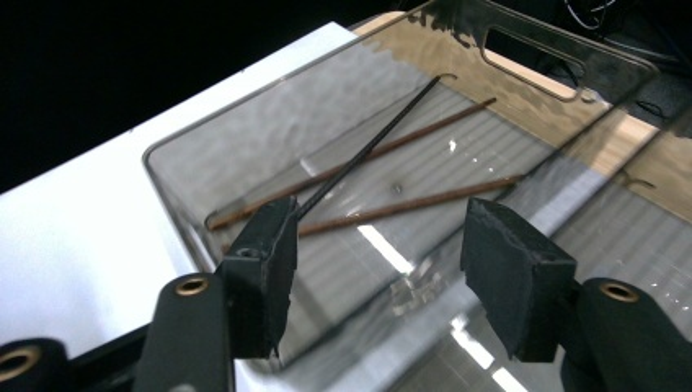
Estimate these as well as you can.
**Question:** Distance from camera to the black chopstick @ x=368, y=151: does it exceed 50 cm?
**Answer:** No.

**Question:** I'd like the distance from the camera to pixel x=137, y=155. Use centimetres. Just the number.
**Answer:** 32.1

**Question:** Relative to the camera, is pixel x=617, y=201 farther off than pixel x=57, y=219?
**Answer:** No.

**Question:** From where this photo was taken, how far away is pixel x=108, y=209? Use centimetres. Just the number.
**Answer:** 28.7

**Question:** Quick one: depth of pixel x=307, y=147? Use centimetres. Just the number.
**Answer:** 28.8

